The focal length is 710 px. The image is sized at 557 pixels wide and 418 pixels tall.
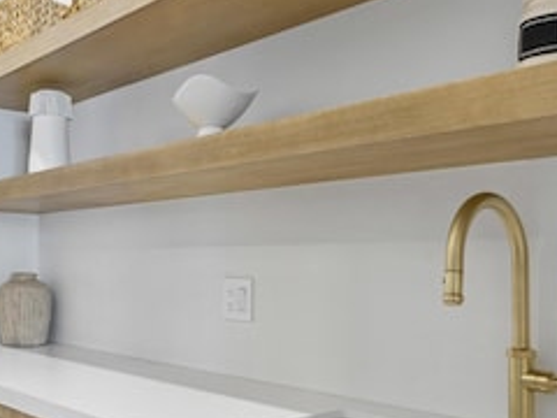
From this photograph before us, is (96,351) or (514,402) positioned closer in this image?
(514,402)

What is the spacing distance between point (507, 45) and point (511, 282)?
0.44 metres

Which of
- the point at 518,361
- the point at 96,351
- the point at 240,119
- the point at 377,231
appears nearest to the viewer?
the point at 518,361

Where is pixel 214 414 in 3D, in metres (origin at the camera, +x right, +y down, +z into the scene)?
(-0.13, 0.41, 1.37)

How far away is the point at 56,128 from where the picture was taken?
2284 millimetres

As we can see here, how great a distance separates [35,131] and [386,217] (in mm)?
1289

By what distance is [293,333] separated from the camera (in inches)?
66.9

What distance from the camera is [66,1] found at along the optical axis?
2617mm

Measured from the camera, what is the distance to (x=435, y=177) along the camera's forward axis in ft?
4.85

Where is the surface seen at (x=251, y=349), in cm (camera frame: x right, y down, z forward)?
(-7, 36, 179)

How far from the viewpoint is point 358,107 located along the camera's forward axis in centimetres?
121

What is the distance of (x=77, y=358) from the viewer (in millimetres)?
2086

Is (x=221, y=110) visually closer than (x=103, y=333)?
Yes

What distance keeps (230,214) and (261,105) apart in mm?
293

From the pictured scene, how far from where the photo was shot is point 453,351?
142 centimetres

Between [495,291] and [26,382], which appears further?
[26,382]

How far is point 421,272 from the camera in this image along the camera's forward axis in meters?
1.48

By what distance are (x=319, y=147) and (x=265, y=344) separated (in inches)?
26.3

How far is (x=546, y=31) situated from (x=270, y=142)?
48 centimetres

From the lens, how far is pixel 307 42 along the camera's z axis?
175cm

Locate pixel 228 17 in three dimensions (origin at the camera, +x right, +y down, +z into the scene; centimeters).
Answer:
(-13, -45, 173)

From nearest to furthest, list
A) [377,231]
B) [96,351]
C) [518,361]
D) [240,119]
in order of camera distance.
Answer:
[518,361]
[377,231]
[240,119]
[96,351]

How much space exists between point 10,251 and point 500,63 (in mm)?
1865
